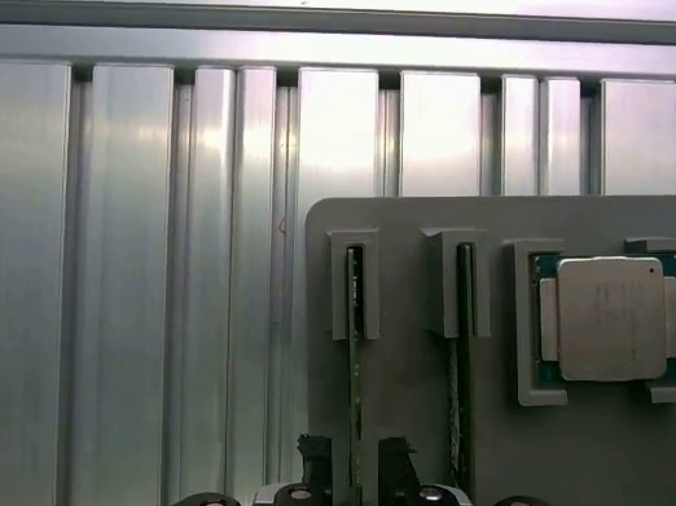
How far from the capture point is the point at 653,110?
20.3cm

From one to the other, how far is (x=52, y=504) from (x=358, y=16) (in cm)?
22.0

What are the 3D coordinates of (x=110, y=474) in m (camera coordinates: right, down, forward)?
(-0.086, 0.083, 0.188)

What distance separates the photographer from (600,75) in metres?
0.203

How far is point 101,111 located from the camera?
19.5 cm

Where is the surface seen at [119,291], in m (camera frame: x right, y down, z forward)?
(-0.083, 0.015, 0.192)

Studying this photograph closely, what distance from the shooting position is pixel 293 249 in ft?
0.640

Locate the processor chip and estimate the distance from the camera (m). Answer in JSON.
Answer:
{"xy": [610, 320], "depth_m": 0.176}

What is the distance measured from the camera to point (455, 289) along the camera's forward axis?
0.168m

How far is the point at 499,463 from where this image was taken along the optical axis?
0.607ft

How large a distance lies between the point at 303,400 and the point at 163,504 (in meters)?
0.066

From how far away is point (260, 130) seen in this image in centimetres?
19.7

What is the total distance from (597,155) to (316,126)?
0.366 feet

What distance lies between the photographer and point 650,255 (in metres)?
0.183

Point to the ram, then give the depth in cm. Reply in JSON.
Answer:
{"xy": [354, 361], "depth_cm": 16.5}

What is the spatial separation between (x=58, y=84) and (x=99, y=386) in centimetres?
11.7
